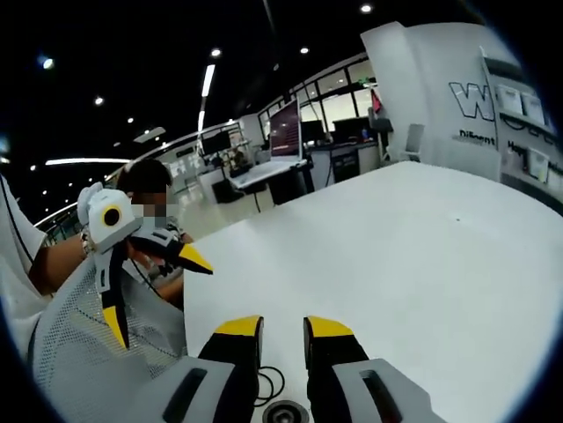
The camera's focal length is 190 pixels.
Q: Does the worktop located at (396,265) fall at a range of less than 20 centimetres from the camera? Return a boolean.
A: false
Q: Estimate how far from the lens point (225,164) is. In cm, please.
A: Maybe 332.1 centimetres.
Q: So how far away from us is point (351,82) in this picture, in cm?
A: 233.7 centimetres.
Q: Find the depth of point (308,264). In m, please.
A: Point (308,264) sits about 0.323 metres away.
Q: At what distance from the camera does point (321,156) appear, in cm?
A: Around 193.1 centimetres.
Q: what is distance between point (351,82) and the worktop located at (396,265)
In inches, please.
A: Approximately 133.3 inches.
